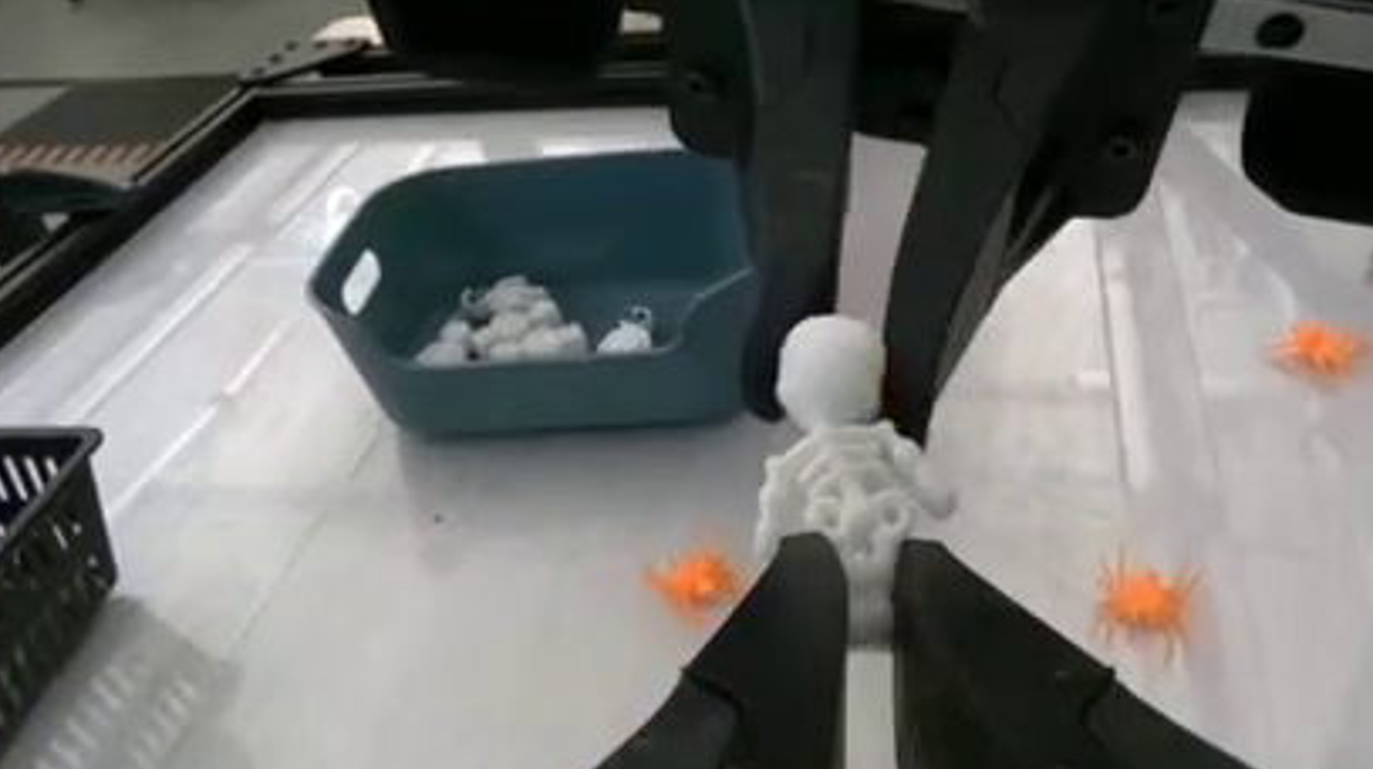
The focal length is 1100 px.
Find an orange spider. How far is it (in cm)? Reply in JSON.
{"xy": [1145, 595], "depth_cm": 29.8}
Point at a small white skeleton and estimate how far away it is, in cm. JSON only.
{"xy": [851, 487], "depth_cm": 11.3}
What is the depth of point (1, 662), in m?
0.288
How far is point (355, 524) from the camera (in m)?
0.354
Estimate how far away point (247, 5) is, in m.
3.602
